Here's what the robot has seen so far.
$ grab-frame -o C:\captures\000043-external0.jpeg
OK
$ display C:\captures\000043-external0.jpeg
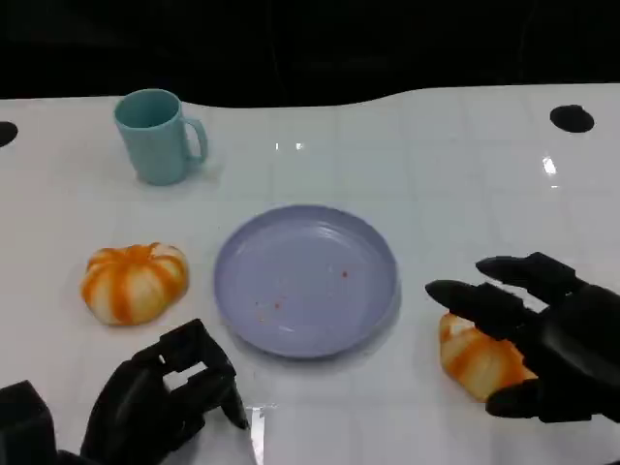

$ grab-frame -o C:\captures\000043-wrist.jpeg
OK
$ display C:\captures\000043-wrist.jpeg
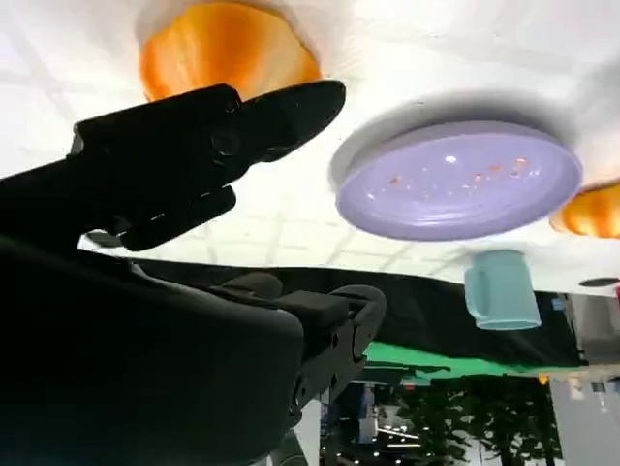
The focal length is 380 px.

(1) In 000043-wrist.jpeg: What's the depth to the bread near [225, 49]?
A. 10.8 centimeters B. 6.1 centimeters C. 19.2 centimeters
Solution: C
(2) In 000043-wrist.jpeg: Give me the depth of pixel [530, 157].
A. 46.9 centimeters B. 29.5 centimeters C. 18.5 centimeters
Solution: B
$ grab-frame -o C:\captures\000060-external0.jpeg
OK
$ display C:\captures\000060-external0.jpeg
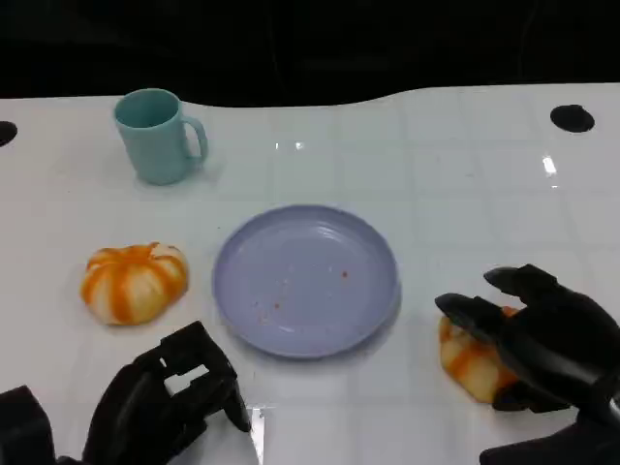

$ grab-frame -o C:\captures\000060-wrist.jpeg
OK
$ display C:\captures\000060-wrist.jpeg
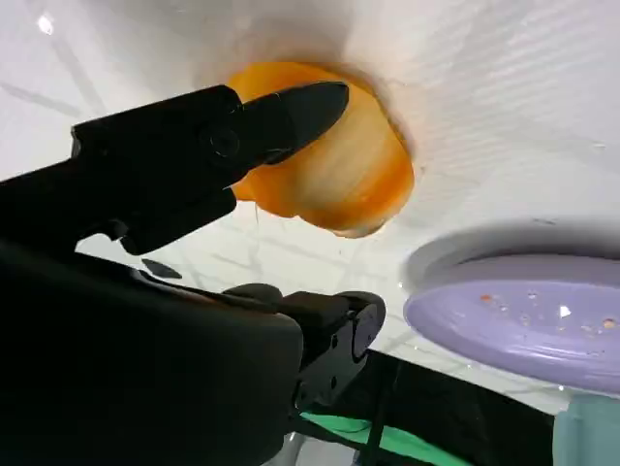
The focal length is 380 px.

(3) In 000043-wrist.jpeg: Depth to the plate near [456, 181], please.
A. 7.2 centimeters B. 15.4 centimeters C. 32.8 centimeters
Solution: C
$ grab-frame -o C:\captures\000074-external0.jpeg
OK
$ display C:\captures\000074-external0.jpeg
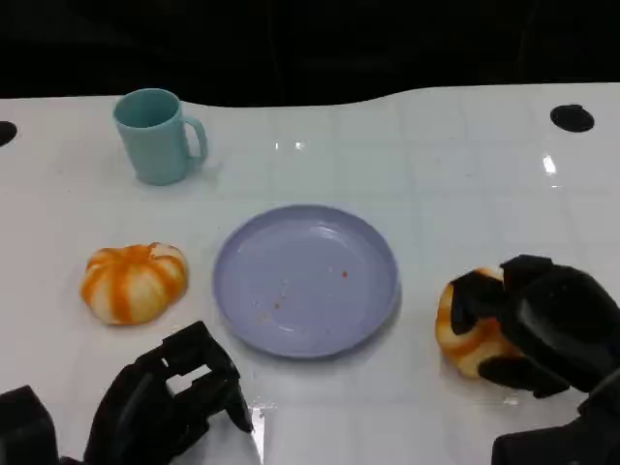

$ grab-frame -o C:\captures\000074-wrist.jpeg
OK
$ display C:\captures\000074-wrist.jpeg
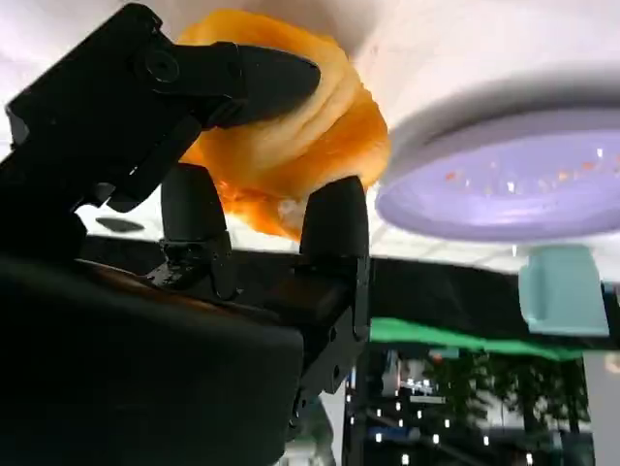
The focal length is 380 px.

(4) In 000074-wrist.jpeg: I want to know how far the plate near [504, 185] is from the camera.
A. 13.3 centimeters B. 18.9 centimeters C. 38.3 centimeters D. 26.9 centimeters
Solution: D
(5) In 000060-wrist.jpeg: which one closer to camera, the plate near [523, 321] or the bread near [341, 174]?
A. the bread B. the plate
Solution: A
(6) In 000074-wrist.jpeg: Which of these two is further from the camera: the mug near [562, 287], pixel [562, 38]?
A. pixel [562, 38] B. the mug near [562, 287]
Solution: B
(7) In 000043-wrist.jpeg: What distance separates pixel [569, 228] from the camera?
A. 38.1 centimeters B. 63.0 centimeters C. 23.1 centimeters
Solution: A
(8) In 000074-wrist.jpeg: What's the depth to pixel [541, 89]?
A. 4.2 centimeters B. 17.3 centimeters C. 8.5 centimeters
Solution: B
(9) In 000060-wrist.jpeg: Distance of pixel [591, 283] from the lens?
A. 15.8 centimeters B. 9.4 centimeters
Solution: A
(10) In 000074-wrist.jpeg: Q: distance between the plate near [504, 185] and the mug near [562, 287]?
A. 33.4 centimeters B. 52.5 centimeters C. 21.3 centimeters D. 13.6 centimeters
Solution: C
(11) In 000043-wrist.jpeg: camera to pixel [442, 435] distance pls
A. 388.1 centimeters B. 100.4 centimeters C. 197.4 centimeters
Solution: A
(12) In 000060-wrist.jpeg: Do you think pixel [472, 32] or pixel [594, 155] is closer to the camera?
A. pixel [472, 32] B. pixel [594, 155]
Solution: A
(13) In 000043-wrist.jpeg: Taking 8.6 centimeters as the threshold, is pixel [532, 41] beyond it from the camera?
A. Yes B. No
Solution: A
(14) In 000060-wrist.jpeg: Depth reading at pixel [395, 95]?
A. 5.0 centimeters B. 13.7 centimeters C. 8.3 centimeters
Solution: B
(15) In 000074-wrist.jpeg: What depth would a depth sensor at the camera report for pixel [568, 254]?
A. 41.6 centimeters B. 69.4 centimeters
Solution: A
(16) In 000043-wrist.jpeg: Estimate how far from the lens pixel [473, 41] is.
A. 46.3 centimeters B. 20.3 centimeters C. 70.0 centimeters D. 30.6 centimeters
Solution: B
